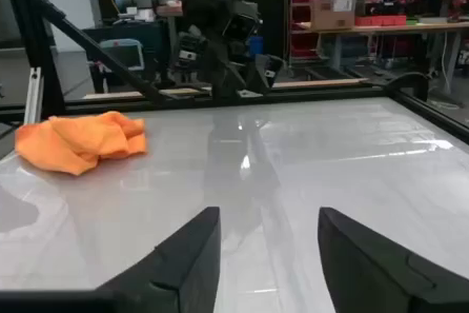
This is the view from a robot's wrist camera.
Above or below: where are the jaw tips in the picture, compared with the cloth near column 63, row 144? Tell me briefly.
The jaw tips appear below the cloth near column 63, row 144 in the picture.
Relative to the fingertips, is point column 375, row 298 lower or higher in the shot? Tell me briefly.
Point column 375, row 298 is lower in the shot.
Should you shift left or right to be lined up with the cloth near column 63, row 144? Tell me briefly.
Hmm, left.
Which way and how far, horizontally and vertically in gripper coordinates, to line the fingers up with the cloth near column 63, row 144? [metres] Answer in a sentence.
It's 0.258 meters left and 0.091 meters down in the gripper's frame.
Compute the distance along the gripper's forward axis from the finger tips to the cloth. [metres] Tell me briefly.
Around 0.356 meters forward.
